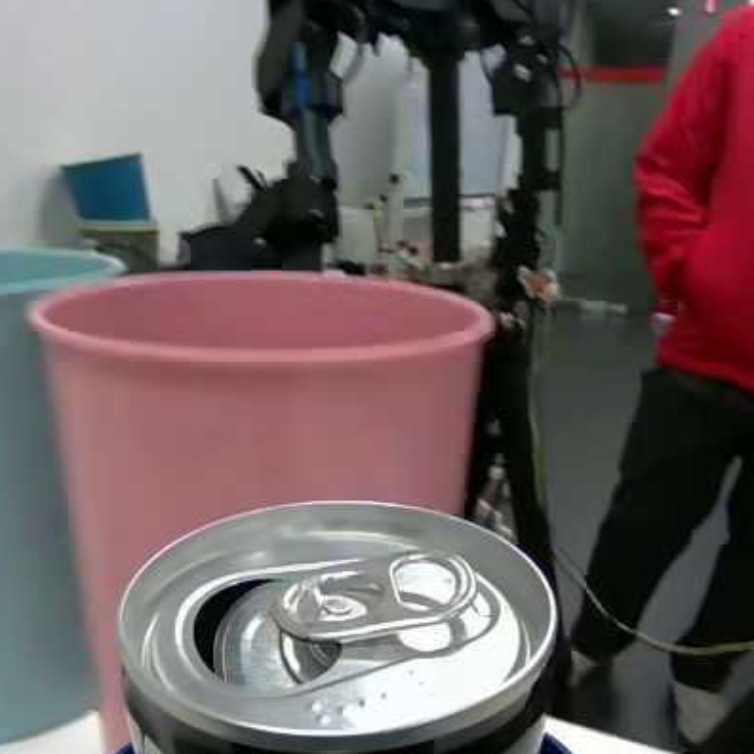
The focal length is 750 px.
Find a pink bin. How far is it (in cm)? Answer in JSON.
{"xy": [157, 414], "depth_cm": 21.2}
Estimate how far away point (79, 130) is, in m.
1.825
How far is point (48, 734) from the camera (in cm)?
37.7
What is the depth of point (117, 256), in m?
1.844
